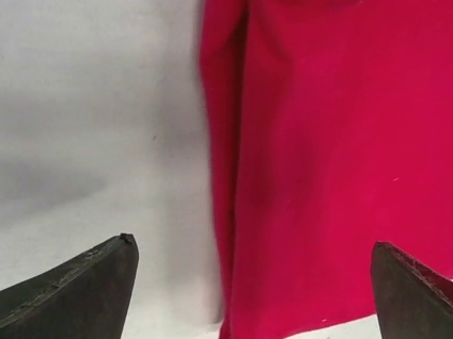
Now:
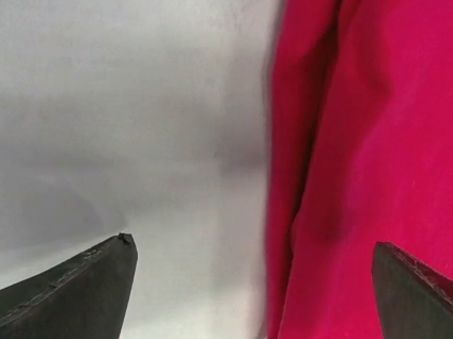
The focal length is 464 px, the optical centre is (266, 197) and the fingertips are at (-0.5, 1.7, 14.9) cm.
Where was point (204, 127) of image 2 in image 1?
[141, 108]
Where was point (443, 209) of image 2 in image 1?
[378, 183]
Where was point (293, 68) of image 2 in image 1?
[219, 50]
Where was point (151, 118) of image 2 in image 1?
[88, 102]
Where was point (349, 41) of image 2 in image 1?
[260, 23]
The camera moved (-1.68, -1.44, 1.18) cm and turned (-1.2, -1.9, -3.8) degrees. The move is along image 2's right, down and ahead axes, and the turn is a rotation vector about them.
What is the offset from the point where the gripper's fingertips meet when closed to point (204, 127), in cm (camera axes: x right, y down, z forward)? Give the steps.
In image 1: (141, 108)
Lens distortion: small
Without the rotation = (141, 108) rotated by (1.2, 1.9, 3.8) degrees = (163, 91)
Shift in x = 163 - 204 = -41 px
Pixels from centre = 163 - 266 = -103 px
Depth = (focal length * move right - pixels from centre * move ahead) / shift = (464 * (-1.68) - (-103) * 1.18) / (-41) = (-779.52 - (-121.54)) / (-41) = -657.98 / (-41) = 16.0 cm
Right of the camera = (x - centre x) * depth / focal length = (204 - 266) * 16.0 / 464 = -2.1 cm
Down from the camera = (y - centre y) * depth / focal length = (127 - 197) * 16.0 / 464 = -2.4 cm
From the fingertips = (right, down, depth) - fingertips = (-2.1, -2.4, 16.0) - (-0.5, 1.7, 14.9) = (-1.6, -4.1, 1.1) cm
Between the fingers? no
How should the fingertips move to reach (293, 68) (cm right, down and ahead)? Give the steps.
In image 1: (219, 50)
Lens distortion: small
Without the rotation = (219, 50) rotated by (1.2, 1.9, 3.8) degrees = (244, 37)
Shift in x = 244 - 293 = -49 px
Pixels from centre = 244 - 266 = -22 px
Depth = (focal length * move right - pixels from centre * move ahead) / shift = (464 * (-1.68) - (-22) * 1.18) / (-49) = (-779.52 - (-25.96)) / (-49) = -753.56 / (-49) = 15.4 cm
Right of the camera = (x - centre x) * depth / focal length = (293 - 266) * 15.4 / 464 = 0.9 cm
Down from the camera = (y - centre y) * depth / focal length = (68 - 197) * 15.4 / 464 = -4.3 cm
From the fingertips = (right, down, depth) - fingertips = (0.9, -4.3, 15.4) - (-0.5, 1.7, 14.9) = (1.4, -6.0, 0.5) cm
Between the fingers? no
